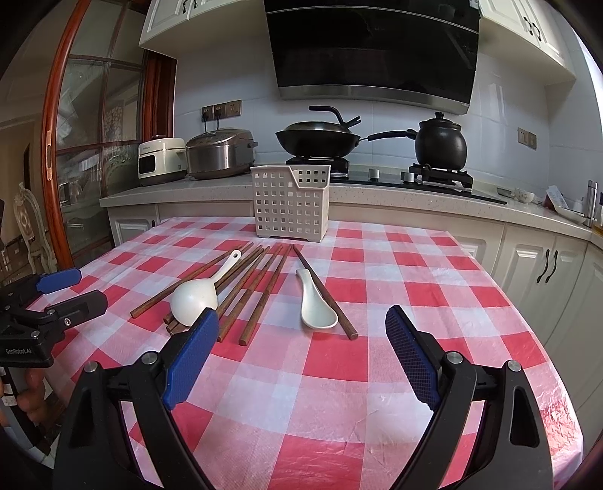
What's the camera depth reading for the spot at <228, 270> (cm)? around 34.7 cm
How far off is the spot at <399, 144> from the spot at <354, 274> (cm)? around 93.5 cm
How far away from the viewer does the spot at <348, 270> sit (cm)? around 35.3 cm
